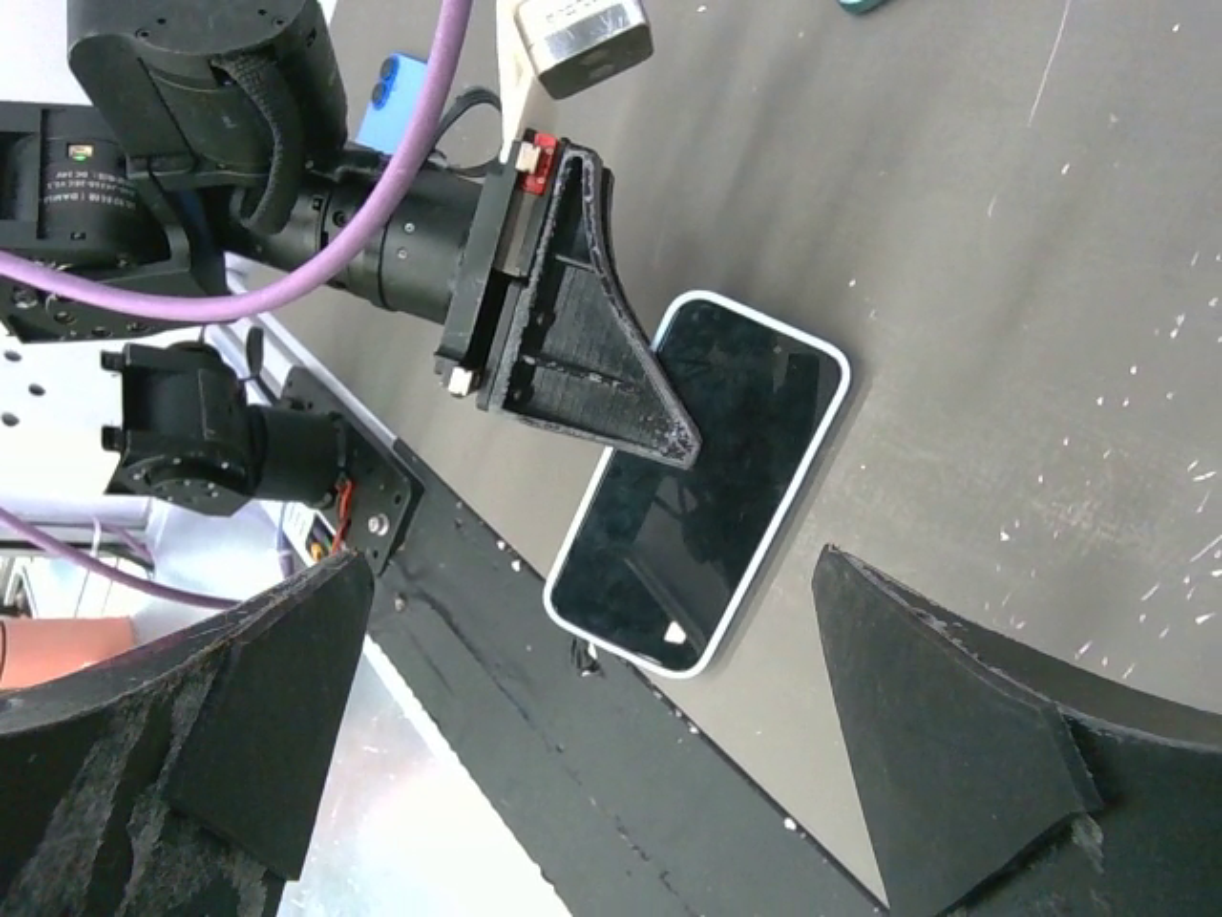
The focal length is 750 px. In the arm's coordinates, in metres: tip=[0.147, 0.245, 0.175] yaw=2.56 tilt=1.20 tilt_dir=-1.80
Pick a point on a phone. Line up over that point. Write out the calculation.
Phone: at (663, 553)
Spot straight below the gripper: (893, 586)
Gap right in the picture: about -0.096 m
Gap up in the picture: about 0.017 m
Picture right, in the arm's axes = (cos(yaw), sin(yaw)) = (cos(2.56), sin(2.56)) = (-0.836, 0.549)
Picture up, in the arm's axes = (-sin(yaw), cos(yaw)) = (-0.549, -0.836)
Move = gap right * picture right + gap up * picture up = -0.096 * (-0.836, 0.549) + 0.017 * (-0.549, -0.836) = (0.071, -0.067) m
New position = tip + move = (0.147, 0.245) + (0.071, -0.067) = (0.218, 0.178) m
Distance to move = sqrt(0.071^2 + (-0.067)^2) = 0.098 m
Lined up before moving (within 0.02 m)? 0.098 >= 0.02, so no
